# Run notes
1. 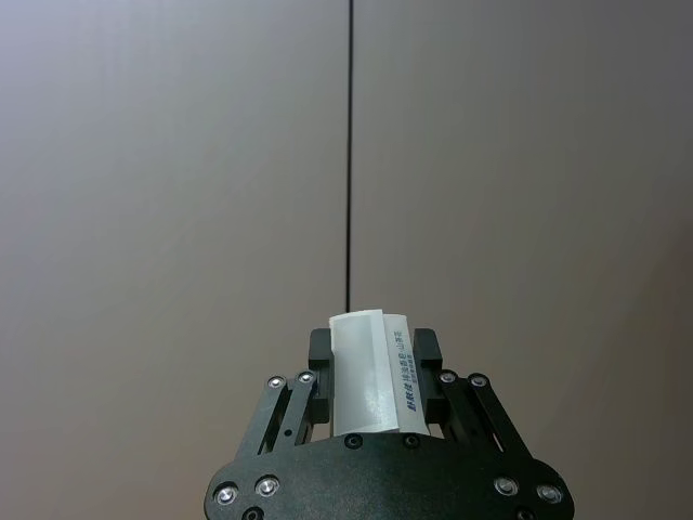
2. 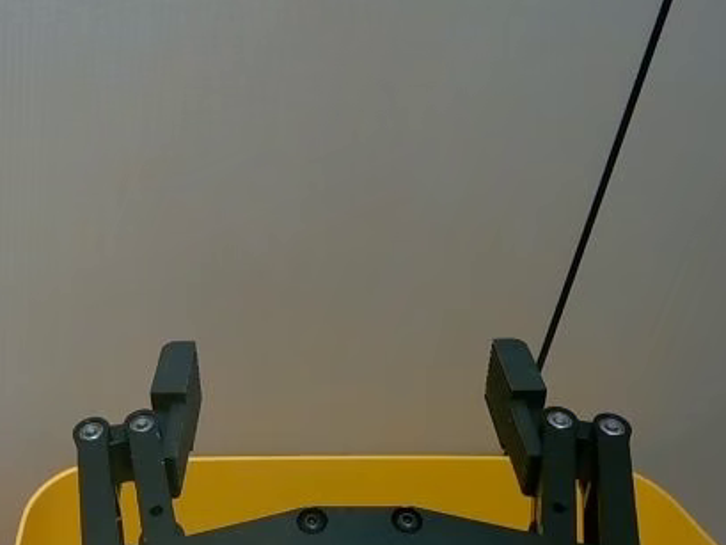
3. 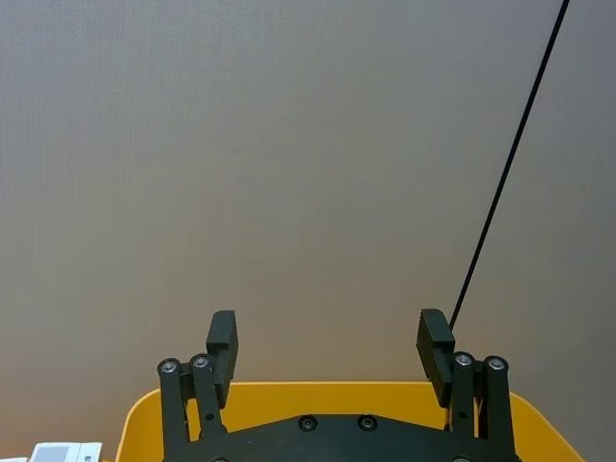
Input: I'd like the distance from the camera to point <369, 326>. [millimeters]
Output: Approximately 312 mm.
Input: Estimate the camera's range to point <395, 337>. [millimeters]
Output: That's 321 mm.
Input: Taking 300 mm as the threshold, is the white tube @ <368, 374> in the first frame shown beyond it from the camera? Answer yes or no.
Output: No
